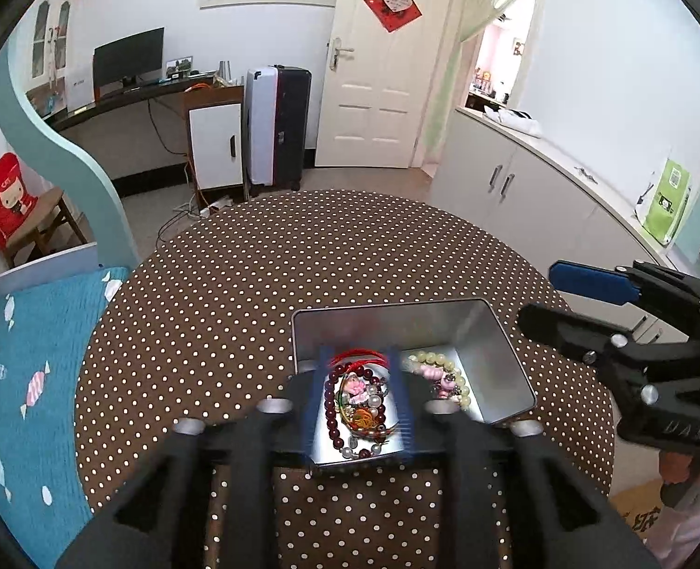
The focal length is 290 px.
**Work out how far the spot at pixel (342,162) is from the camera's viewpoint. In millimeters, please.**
2071

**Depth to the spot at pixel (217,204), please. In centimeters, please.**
146.1

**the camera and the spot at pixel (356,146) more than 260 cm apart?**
Nope

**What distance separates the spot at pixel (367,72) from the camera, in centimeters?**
157.3

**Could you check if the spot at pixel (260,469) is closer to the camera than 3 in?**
Yep

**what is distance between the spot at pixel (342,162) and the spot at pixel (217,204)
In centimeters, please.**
105.3

